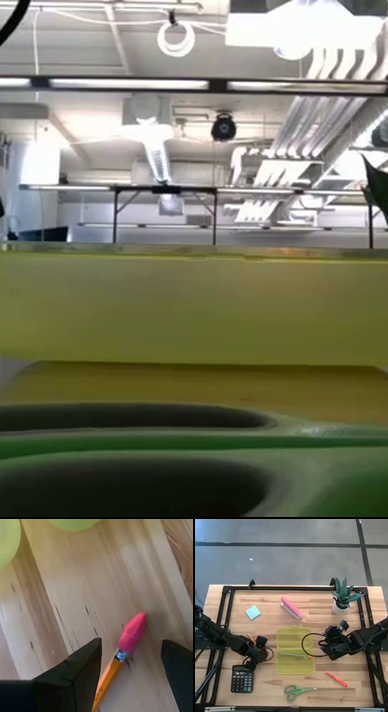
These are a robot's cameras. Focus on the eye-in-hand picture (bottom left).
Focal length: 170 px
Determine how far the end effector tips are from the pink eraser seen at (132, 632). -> 1.4 cm away.
